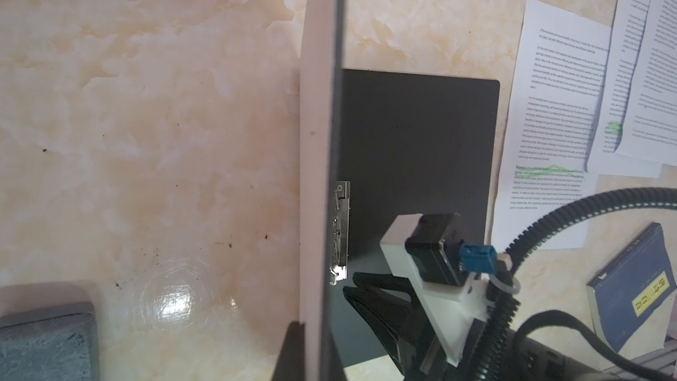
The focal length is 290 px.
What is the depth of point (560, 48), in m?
0.376
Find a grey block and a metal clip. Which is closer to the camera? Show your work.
Grey block: at (35, 369), depth ≈ 20.5 cm
Metal clip: at (345, 209), depth ≈ 30.2 cm
Depths: 20.5 < 30.2
Closer to the camera: grey block
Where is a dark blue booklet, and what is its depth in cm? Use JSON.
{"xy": [635, 282], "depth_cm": 49.8}
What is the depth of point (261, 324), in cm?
29.3
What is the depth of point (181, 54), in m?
0.236
